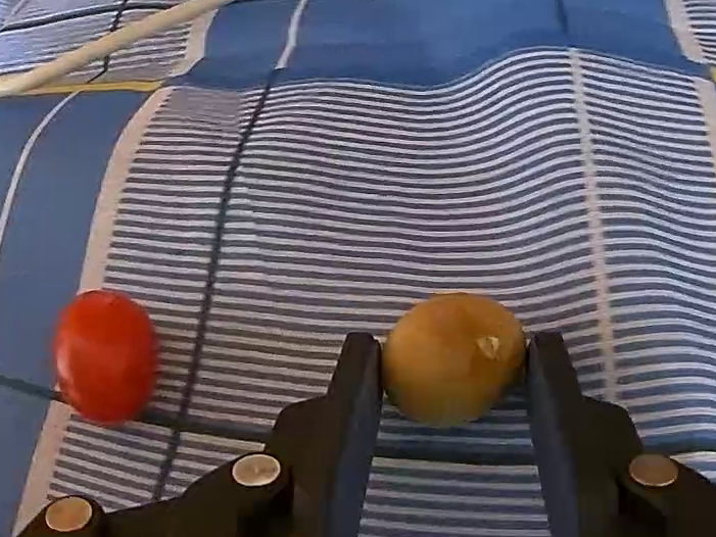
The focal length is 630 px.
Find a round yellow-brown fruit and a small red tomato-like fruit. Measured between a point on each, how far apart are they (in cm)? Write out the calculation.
Round yellow-brown fruit: pixel (451, 356), depth ≈ 10.9 cm
Small red tomato-like fruit: pixel (105, 347), depth ≈ 11.7 cm
Gap in the image plane ≈ 7.4 cm
Depth gap = 11.7 - 10.9 = 0.8 cm
Straight-line distance = √(gap in the image plane² + depth gap²) = √(7.4² + 0.8²) = 7.4 cm
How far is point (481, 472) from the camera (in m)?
0.111
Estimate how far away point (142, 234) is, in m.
0.152
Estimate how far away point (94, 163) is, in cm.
16.5
